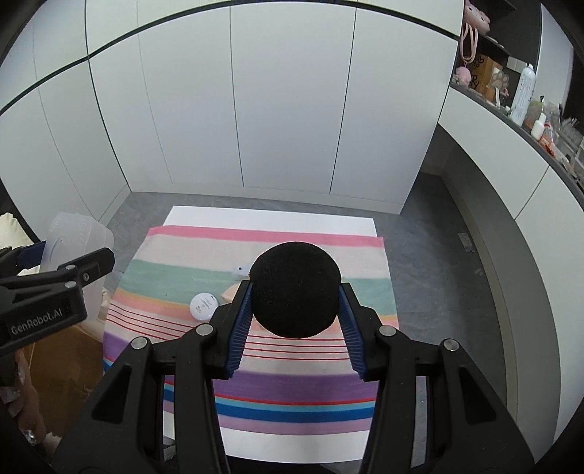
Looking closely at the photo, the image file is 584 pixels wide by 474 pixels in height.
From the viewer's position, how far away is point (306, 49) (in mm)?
642

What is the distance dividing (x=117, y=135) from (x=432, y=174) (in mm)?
2310

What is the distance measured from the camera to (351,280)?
1.446 feet

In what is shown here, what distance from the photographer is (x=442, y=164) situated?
4.897 ft

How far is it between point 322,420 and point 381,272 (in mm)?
322

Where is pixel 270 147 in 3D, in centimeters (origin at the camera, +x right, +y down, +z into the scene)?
(-10.5, -39.2, 100.4)

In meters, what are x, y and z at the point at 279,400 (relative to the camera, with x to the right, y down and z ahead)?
(-0.022, 0.275, 0.286)

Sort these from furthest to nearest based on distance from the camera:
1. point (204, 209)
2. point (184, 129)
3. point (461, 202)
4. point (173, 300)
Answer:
point (461, 202), point (184, 129), point (204, 209), point (173, 300)

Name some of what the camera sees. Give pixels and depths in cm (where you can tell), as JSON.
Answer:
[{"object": "cluttered shelf", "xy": [529, 101]}, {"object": "cloth", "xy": [182, 277], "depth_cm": 42.6}, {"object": "round black sponge", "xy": [296, 288], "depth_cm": 11.3}, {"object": "round white compact", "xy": [204, 306], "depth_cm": 37.2}]

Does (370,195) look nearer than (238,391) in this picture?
No

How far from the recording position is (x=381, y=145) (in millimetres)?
922

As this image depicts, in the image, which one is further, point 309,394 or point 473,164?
point 473,164

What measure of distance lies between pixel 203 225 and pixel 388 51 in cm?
88.7

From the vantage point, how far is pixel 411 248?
1.07m

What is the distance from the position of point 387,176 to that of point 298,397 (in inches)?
41.13

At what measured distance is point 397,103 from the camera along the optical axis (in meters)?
0.76

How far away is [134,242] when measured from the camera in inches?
40.10

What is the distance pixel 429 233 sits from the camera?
114.0 centimetres
